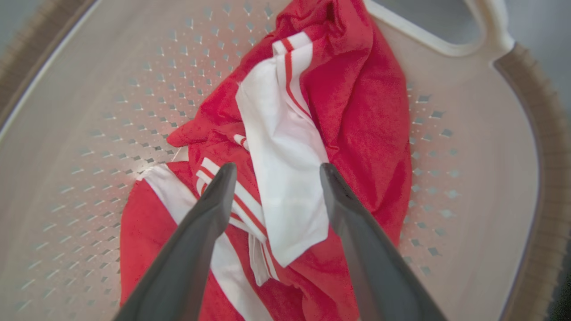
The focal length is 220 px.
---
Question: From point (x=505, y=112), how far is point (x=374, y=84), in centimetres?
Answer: 6.6

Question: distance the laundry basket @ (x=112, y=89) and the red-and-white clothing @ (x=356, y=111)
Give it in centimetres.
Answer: 15.9

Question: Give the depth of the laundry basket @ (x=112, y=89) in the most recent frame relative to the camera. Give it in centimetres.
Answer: 13.4

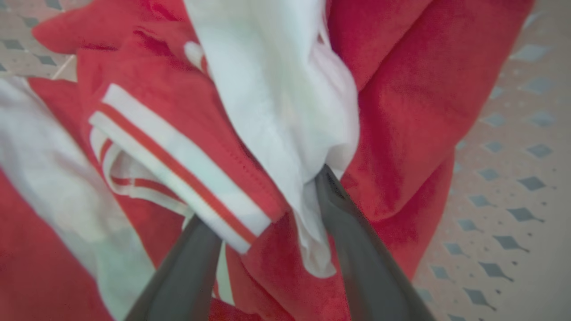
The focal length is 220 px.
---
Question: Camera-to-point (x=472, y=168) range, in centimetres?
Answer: 9.4

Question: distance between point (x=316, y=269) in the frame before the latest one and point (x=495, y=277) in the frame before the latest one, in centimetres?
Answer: 8.7

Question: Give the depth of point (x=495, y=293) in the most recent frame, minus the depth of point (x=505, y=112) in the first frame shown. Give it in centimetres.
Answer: -2.4

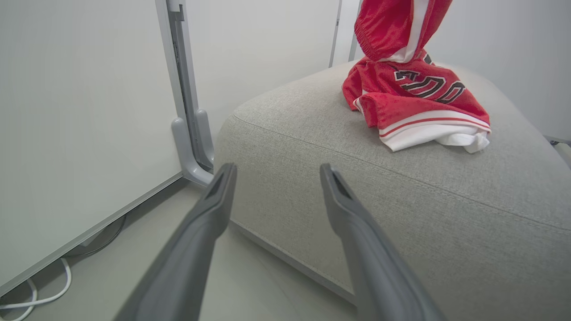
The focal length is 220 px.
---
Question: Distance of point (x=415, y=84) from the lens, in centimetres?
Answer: 28.9

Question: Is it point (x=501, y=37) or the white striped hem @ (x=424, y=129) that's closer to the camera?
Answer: white striped hem @ (x=424, y=129)

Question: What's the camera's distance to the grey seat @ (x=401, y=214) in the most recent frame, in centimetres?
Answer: 25.3

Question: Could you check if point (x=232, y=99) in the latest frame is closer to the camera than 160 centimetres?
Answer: yes

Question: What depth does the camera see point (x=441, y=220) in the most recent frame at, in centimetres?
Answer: 23.5

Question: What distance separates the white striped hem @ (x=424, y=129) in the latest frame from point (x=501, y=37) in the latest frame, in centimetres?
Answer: 108.0

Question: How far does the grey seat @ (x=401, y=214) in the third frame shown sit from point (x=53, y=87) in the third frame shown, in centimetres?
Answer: 56.7

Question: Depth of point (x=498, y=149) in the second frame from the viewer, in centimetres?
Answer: 8.7

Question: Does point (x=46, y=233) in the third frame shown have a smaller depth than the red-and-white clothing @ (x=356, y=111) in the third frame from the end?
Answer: no

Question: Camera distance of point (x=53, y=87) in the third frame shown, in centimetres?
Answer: 34.6

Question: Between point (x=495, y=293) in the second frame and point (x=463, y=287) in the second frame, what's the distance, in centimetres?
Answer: 1.0

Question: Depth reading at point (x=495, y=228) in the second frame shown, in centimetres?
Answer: 8.1

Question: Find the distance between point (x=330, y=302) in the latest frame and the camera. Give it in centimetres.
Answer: 44.3

